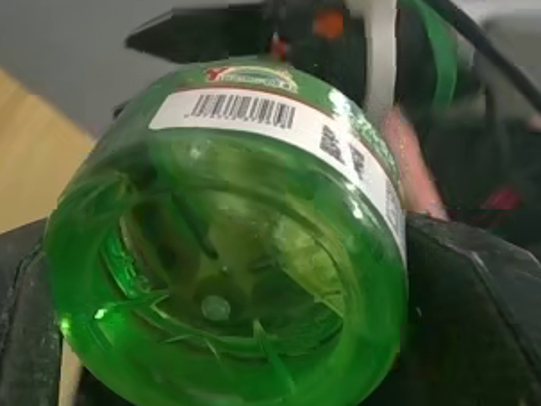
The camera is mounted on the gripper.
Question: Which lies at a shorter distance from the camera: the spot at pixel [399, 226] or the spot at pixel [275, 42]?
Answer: Closer: the spot at pixel [399, 226]

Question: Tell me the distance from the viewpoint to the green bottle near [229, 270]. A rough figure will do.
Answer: It's about 4 inches away.

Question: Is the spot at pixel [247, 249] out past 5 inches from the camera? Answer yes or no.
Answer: no

